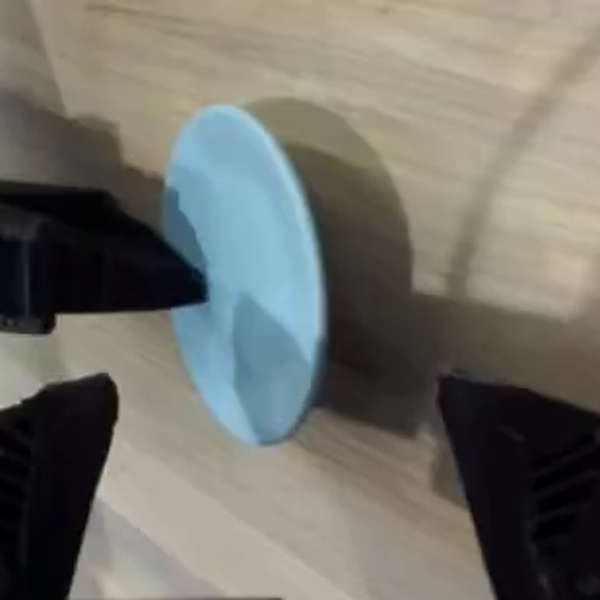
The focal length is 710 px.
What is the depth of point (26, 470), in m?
0.159
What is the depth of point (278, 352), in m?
0.229
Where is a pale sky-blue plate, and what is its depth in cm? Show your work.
Pixel: (239, 226)
Edges: (229, 107), (261, 444)
Span in the image = sqrt((261 - 229)**2 + (444 - 107)**2) = 339 px
Actual span ~ 11.0 cm
Depth = focal length * actual span / span in the image = 710 * 11.0 / 339 = 23.0 cm
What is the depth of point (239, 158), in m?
0.226
